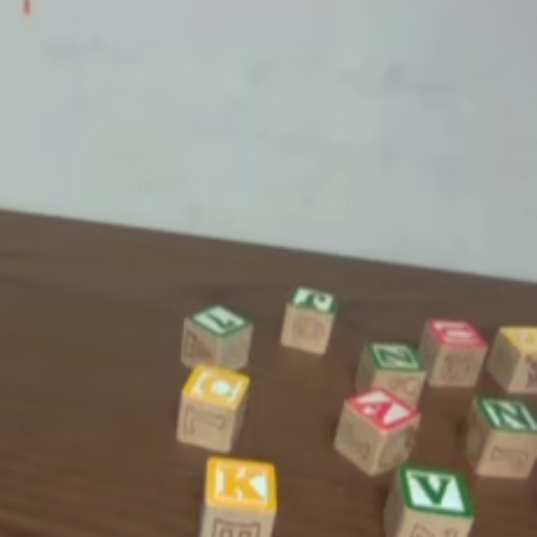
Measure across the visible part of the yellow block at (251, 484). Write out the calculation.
Real span: about 2.9 cm
Edge pixels: (208, 480), (275, 487)
Apparent span = sqrt((275 - 208)^2 + (487 - 480)^2) = 67 px
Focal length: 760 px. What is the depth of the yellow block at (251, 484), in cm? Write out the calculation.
Depth = focal length * real span / apparent span = 760 * 2.9 / 67 = 32.9 cm
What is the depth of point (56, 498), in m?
0.347
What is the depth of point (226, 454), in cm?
38.6
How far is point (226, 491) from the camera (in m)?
0.319
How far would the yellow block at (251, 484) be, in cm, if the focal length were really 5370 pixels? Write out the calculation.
Depth = focal length * real span / apparent span = 5370 * 2.9 / 67 = 232.4 cm
